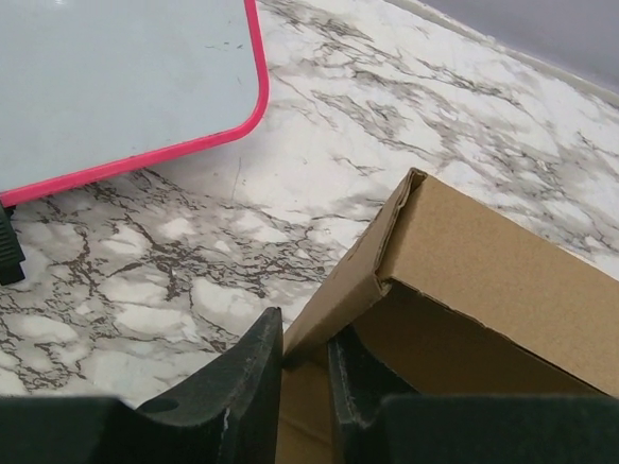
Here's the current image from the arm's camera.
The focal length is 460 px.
Question: Tell me the sideways distance I'd have to cover to line up with the whiteboard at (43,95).
Answer: 10.0 centimetres to the left

Question: Looking at this frame, how far are the fingertips from the cardboard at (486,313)?
Answer: approx. 7.1 centimetres

Question: Give me the depth of the whiteboard.
Answer: approx. 17.3 centimetres

